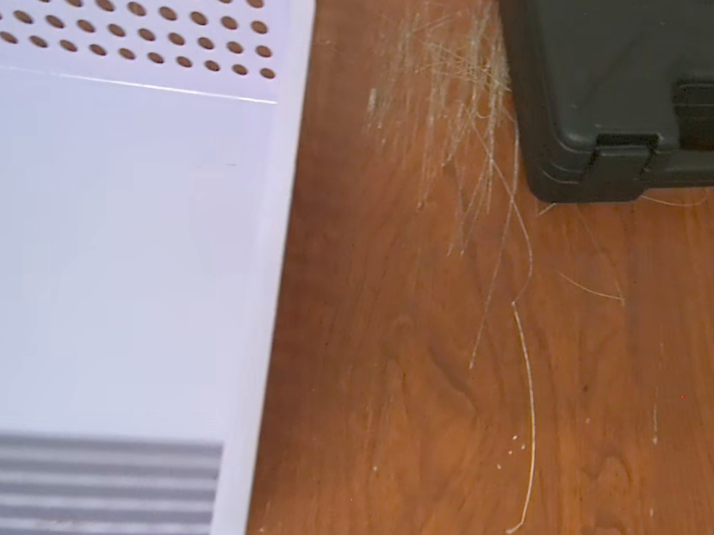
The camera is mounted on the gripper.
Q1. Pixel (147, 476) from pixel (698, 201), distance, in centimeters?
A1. Approx. 33.9 cm.

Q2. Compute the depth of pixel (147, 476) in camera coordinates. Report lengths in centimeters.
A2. Approx. 28.2 cm.

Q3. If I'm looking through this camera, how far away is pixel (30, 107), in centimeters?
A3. Approx. 35.3 cm.

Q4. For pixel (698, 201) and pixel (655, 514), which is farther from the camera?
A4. Pixel (698, 201).

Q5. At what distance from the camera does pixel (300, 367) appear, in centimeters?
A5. Approx. 30.0 cm.

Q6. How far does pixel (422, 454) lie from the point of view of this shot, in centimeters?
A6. Approx. 28.2 cm.

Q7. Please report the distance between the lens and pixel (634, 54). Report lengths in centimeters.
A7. Approx. 29.8 cm.

